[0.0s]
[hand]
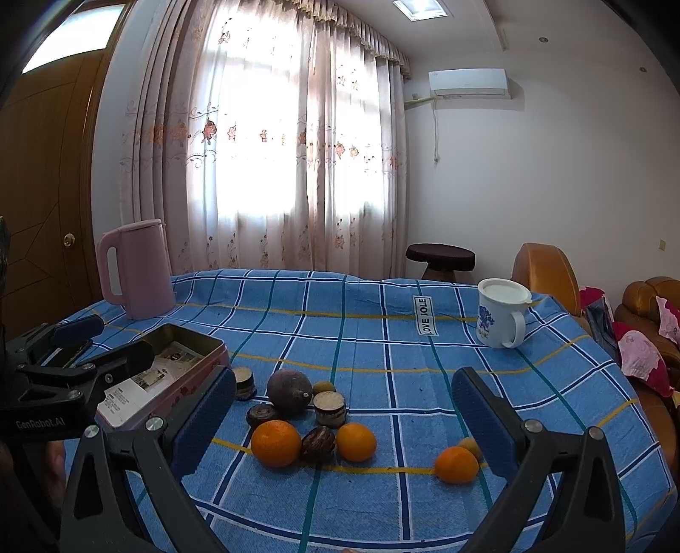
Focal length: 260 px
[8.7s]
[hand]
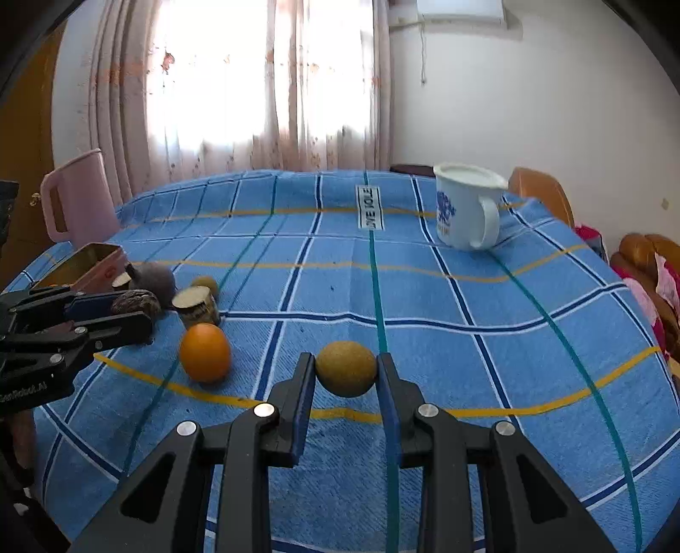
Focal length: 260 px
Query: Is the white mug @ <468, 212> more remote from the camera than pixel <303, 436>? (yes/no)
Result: Yes.
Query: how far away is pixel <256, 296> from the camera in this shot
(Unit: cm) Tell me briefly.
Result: Roughly 22.3 centimeters.
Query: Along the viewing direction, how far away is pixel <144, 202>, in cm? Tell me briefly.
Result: Around 44.3 centimeters.
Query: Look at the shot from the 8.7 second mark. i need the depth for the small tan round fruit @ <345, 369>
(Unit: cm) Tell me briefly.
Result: It's 10.5 centimeters away.
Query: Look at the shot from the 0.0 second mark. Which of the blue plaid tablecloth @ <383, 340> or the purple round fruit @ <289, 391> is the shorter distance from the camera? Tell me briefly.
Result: The purple round fruit, I think.
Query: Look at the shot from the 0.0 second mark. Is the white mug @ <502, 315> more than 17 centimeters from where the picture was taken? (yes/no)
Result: Yes.
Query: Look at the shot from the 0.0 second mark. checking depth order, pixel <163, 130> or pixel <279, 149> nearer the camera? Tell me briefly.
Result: I'd say pixel <163, 130>.
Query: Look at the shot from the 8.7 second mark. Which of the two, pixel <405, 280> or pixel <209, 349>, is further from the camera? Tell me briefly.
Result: It's pixel <405, 280>.
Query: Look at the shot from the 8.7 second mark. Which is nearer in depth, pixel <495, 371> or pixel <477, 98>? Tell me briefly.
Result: Pixel <495, 371> is closer.
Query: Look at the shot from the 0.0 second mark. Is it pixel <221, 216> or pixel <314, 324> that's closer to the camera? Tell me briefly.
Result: Pixel <314, 324>, it seems.
